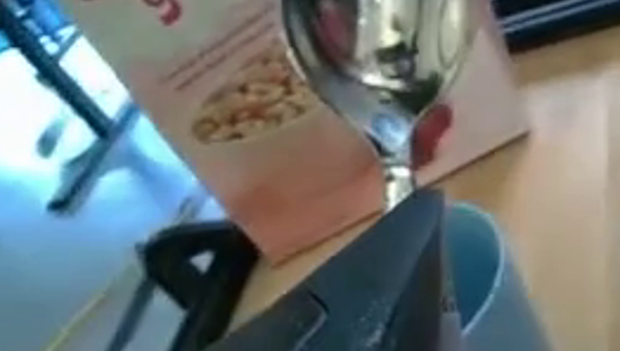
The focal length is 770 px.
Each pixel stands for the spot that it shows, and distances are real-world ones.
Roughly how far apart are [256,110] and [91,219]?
2.349 meters

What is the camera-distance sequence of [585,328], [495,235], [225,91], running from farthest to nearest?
[225,91] > [585,328] > [495,235]

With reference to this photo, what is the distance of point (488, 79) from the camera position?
17.70 inches

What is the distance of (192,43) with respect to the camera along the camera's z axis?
0.431 m

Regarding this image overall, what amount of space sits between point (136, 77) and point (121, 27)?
0.098 ft

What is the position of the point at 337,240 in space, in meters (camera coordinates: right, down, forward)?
(0.019, 0.040, 0.500)

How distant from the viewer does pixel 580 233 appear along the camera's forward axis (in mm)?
392

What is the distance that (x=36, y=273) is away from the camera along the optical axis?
103.69 inches

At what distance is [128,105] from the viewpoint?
323.0 cm

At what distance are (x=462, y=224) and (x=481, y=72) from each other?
0.165m

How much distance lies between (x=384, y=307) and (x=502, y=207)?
383 millimetres

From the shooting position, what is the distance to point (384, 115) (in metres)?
0.128

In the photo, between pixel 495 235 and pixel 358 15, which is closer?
pixel 358 15

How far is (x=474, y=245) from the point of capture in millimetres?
312

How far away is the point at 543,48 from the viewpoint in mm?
526

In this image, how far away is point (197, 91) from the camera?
448 millimetres

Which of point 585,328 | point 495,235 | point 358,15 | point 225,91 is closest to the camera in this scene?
point 358,15

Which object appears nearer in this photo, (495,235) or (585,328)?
(495,235)

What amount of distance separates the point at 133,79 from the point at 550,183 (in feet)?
0.785

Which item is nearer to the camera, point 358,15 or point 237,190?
point 358,15

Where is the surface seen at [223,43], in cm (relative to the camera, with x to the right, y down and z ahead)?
(-4.6, -7.3, 43.2)

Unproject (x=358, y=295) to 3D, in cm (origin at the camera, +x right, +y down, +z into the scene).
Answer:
(0.5, 1.1, 7.5)

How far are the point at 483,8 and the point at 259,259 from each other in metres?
0.223
